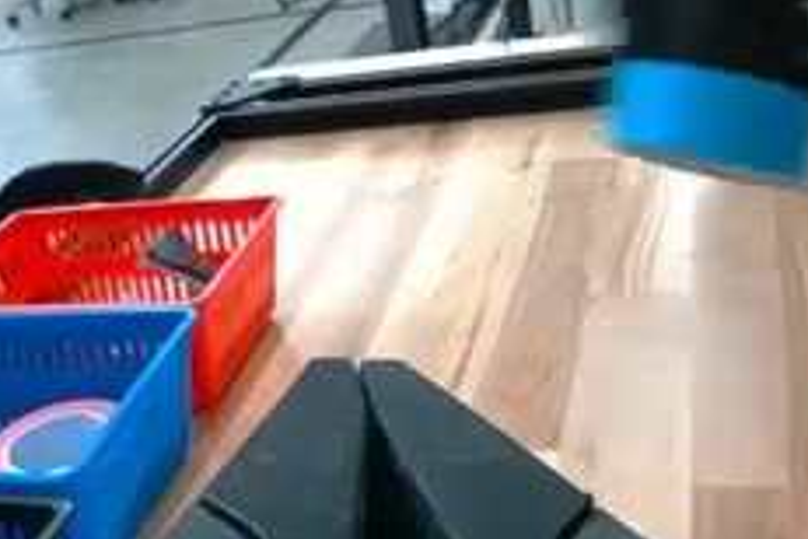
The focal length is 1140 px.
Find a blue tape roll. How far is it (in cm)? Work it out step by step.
Pixel: (725, 124)
Endpoints: (705, 170), (723, 70)
Apparent size = √((723 - 705)² + (170 - 70)²) = 102 px
Physical size ≈ 3.0 cm
Distance = focal length · physical size / apparent size = 1140 · 3.0 / 102 = 33.5 cm
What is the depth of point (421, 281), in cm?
55.5
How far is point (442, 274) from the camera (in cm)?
55.9
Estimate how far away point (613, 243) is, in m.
0.55
